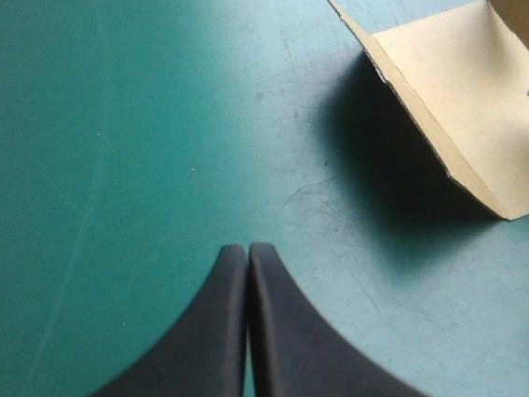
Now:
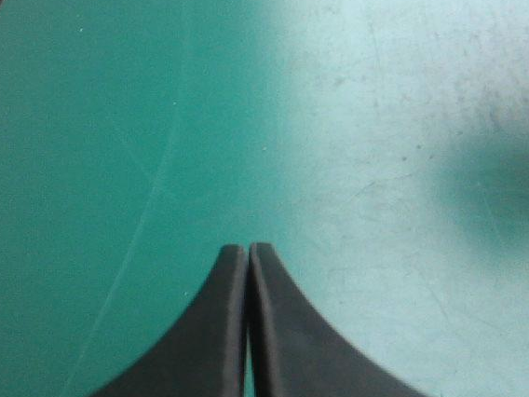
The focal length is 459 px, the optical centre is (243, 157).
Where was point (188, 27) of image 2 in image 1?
[108, 57]
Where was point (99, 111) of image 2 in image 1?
[21, 150]
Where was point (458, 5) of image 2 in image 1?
[362, 15]
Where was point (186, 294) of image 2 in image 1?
[124, 325]
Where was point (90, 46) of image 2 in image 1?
[8, 85]
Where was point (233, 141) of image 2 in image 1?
[161, 165]
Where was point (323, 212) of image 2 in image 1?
[255, 223]
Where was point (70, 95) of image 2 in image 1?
out of view
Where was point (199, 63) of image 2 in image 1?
[122, 92]
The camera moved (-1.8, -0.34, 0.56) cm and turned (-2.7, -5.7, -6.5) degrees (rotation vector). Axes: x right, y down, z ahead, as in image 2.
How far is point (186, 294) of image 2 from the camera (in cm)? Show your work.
Match in image 1: (124, 325)
Lens distortion: small
Without the rotation = (124, 325) rotated by (2.7, 5.7, 6.5) degrees = (157, 286)
Parallax in x = 157 − 186 = -29 px
Pixels from centre = 157 − 243 = -86 px
Depth = (focal length × move right − pixels from centre × move ahead) / parallax = (459 × (-1.8) − (-86) × 0.56) / (-29) = (-826.2 − (-48.16)) / (-29) = -778.04 / (-29) = 26.8 cm
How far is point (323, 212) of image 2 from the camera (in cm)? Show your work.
Match in image 1: (255, 223)
Lens distortion: small
Without the rotation = (255, 223) rotated by (2.7, 5.7, 6.5) degrees = (294, 205)
Parallax in x = 294 − 323 = -29 px
Pixels from centre = 294 − 243 = 51 px
Depth = (focal length × move right − pixels from centre × move ahead) / parallax = (459 × (-1.8) − 51 × 0.56) / (-29) = (-826.2 − 28.56) / (-29) = -854.76 / (-29) = 29.5 cm
